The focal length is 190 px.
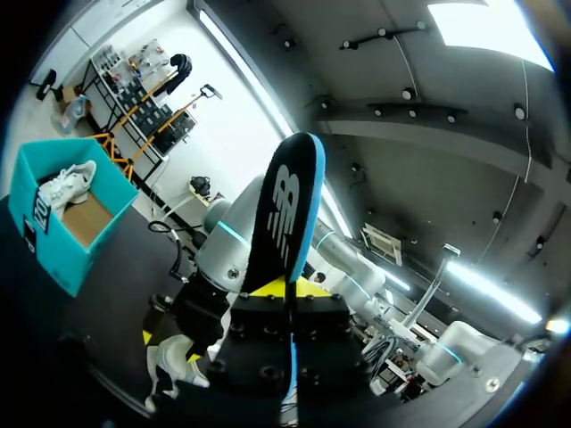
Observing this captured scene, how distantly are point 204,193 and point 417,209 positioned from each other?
13.399 feet

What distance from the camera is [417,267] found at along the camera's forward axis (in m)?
4.251

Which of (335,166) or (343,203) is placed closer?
(335,166)

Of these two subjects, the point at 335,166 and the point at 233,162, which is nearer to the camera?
the point at 233,162

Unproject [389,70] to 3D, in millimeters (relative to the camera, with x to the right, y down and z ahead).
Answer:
(1337, -1859, 1723)

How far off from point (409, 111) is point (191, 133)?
3.276 meters

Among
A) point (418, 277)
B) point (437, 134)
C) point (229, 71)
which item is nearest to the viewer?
point (437, 134)

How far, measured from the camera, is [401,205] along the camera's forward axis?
12.003ft

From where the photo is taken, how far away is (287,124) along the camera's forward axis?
3030 millimetres

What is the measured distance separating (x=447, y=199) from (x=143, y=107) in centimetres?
509.0

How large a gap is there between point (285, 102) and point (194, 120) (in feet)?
5.412

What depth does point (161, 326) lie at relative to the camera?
0.341 m

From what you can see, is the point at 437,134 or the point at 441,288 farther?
the point at 441,288

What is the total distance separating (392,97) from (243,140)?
257.4 centimetres

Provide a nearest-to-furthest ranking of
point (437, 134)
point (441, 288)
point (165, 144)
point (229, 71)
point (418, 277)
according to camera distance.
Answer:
point (437, 134), point (165, 144), point (229, 71), point (441, 288), point (418, 277)

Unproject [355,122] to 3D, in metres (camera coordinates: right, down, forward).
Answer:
(1.034, -1.365, 2.584)

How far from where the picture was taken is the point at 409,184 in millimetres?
3051

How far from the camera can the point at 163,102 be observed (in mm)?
2178

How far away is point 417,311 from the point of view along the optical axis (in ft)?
2.316

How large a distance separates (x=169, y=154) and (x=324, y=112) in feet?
9.776

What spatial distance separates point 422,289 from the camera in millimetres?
4297

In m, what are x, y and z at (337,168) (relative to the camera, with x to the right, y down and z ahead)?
(1.075, -0.912, 4.016)

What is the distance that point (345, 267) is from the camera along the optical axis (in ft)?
1.913
